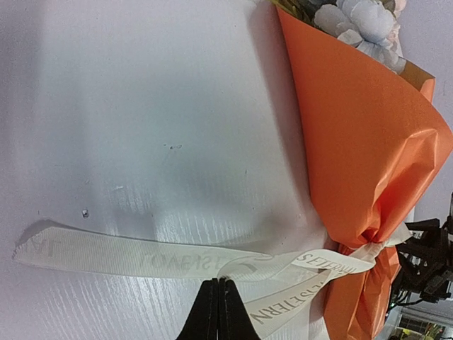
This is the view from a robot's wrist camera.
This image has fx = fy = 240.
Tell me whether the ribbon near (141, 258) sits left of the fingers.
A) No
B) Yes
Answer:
B
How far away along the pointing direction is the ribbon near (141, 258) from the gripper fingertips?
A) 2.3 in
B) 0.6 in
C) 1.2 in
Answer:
C
